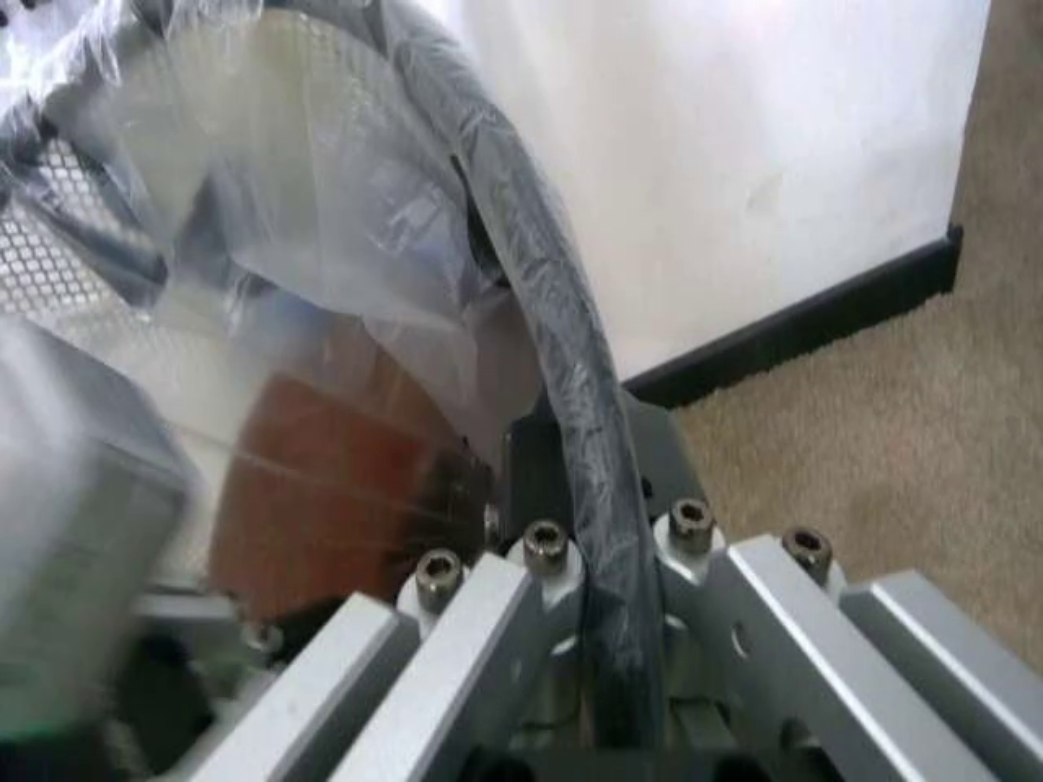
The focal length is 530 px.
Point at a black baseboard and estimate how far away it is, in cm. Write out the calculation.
Pixel: (892, 289)
Opposite edges: (792, 306), (812, 348)
Size in the image = √((812 − 792)² + (348 − 306)²) = 47 px
Physical size ≈ 4.6 cm
Distance = focal length × physical size / size in the image = 530 × 4.6 / 47 = 51.9 cm
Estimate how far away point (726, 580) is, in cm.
8.0
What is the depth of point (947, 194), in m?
0.477
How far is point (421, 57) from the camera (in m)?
0.108
